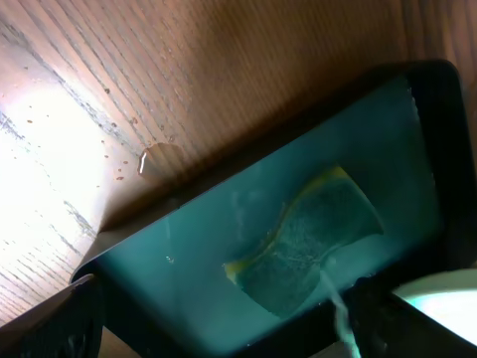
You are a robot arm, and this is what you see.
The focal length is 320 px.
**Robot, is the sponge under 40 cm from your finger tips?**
Yep.

